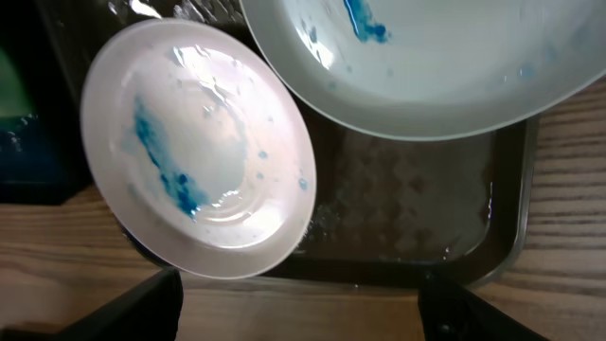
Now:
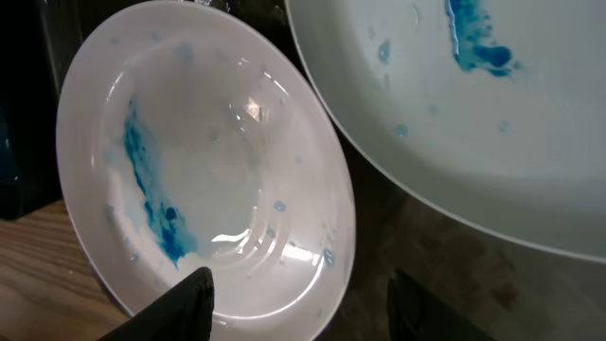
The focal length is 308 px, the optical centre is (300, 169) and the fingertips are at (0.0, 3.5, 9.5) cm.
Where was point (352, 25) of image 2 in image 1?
[290, 19]
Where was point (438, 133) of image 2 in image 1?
[355, 83]
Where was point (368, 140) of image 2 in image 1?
[311, 95]
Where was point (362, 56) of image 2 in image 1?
[300, 40]
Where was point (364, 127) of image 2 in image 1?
[307, 87]
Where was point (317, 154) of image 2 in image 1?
[282, 113]
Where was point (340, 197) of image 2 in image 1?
[301, 139]
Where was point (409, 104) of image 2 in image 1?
[334, 67]
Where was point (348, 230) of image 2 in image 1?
[311, 161]
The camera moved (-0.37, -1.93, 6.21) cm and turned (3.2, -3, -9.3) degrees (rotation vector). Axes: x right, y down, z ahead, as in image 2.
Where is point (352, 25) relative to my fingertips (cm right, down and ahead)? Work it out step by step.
Same point in image 1: (290, 19)
Lens distortion: small
With the camera's turn undone = (290, 19) rotated by (-3.2, 3, 9.3) degrees = (329, 41)
Shift in x = 329 - 352 = -23 px
Pixels from centre = 329 - 300 = 29 px
Depth = (focal length · move right - pixels from centre · move ahead) / shift = (308 · (-0.37) - 29 · 6.21) / (-23) = (-113.96 - 180.09) / (-23) = -294.05 / (-23) = 12.8 cm
Right of the camera = (x - centre x) · depth / focal length = (352 - 300) · 12.8 / 308 = 2.2 cm
Down from the camera = (y - centre y) · depth / focal length = (25 - 169) · 12.8 / 308 = -6.0 cm
Offset = (right, down, depth) - fingertips = (2.2, -6.0, 12.8) - (0.0, 3.5, 9.5) = (2.2, -9.5, 3.3) cm
If I closed now, would that point be between the fingertips? no
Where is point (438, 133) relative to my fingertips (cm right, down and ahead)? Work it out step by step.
Same point in image 1: (355, 83)
Lens distortion: small
With the camera's turn undone = (355, 83) rotated by (-3.2, 3, 9.3) degrees = (383, 112)
Shift in x = 383 - 438 = -55 px
Pixels from centre = 383 - 300 = 83 px
Depth = (focal length · move right - pixels from centre · move ahead) / shift = (308 · (-0.37) - 83 · 6.21) / (-55) = (-113.96 - 515.43) / (-55) = -629.39 / (-55) = 11.4 cm
Right of the camera = (x - centre x) · depth / focal length = (438 - 300) · 11.4 / 308 = 5.1 cm
Down from the camera = (y - centre y) · depth / focal length = (133 - 169) · 11.4 / 308 = -1.3 cm
Offset = (right, down, depth) - fingertips = (5.1, -1.3, 11.4) - (0.0, 3.5, 9.5) = (5.1, -4.8, 1.9) cm
If I closed now, would that point be between the fingertips? no
